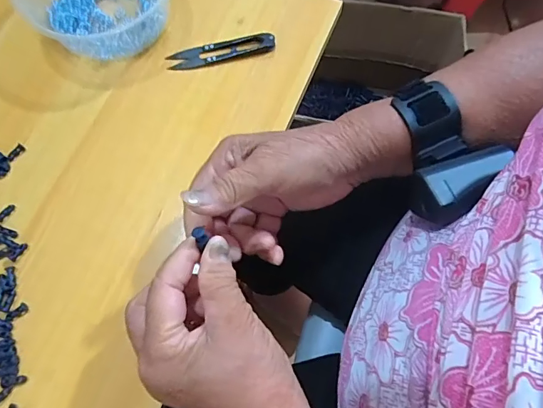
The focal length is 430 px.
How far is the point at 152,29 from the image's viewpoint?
41.7 cm

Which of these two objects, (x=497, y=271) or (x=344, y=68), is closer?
(x=497, y=271)

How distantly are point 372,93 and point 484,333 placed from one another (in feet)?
2.852

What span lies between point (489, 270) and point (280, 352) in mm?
118

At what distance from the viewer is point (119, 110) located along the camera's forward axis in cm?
40.0

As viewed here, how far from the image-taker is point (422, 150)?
0.288m

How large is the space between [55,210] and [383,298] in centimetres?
27.4

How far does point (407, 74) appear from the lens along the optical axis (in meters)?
0.897

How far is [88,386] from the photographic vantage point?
1.036ft

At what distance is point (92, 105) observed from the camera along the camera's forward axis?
0.402m

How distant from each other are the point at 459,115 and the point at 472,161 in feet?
0.104

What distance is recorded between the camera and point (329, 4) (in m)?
0.440

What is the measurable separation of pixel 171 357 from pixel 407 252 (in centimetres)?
16.2

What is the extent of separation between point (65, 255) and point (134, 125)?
12.9cm

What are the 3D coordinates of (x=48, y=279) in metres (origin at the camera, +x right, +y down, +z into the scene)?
(-0.176, 0.060, 0.343)

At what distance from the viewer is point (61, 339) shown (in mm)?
327

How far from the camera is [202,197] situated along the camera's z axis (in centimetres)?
25.9

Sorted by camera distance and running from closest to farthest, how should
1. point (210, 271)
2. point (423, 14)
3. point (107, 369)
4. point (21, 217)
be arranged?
point (210, 271), point (107, 369), point (21, 217), point (423, 14)

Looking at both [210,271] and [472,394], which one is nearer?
[472,394]

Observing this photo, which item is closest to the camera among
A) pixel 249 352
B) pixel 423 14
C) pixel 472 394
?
pixel 472 394

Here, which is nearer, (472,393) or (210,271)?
(472,393)

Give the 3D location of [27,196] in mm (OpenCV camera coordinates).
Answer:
(-208, -6, 369)

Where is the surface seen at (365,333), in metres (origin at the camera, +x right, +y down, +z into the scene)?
(0.062, 0.086, 0.287)
